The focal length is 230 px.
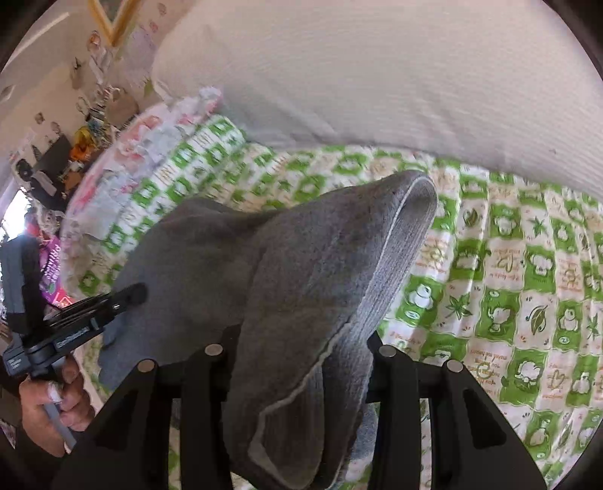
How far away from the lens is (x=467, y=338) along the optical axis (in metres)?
0.135

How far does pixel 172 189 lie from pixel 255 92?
23.5cm

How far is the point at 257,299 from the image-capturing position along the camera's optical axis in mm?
98

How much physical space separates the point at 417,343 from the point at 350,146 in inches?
10.21

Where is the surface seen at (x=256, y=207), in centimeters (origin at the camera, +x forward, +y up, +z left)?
(30.0, 5.4, 5.6)

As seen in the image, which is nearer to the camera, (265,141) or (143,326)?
(143,326)

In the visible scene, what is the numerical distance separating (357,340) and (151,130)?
40.7 centimetres

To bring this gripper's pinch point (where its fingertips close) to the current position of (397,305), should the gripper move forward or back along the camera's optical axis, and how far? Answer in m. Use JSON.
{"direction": "forward", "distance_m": 0.050}

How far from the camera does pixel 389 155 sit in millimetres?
261

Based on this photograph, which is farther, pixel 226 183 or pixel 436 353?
pixel 226 183

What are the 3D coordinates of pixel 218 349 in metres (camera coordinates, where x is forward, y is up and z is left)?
(0.080, -0.038, 0.031)

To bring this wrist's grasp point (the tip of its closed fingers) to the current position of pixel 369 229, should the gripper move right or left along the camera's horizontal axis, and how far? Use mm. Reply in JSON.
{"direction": "right", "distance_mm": 28}

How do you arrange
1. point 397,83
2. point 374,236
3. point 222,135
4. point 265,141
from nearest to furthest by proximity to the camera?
point 374,236, point 397,83, point 222,135, point 265,141

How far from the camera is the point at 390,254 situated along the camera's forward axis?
9.2cm

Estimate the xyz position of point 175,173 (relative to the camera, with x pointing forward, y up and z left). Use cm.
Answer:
(34.6, 13.0, 21.4)

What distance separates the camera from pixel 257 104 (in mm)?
383

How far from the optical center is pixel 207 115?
32.0cm

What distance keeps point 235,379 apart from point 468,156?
1.213 ft

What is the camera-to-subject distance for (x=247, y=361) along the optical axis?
0.077 m

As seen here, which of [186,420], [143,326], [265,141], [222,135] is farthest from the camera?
[265,141]

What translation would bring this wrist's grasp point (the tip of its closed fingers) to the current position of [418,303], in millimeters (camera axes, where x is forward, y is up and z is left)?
(46, -9, -99)

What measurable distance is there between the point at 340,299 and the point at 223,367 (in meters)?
0.052

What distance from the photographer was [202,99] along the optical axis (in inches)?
12.36

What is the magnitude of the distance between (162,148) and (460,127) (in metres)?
0.453

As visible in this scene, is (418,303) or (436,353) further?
(418,303)

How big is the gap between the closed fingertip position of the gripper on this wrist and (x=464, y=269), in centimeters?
15.0

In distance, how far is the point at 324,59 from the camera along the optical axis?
0.836 ft
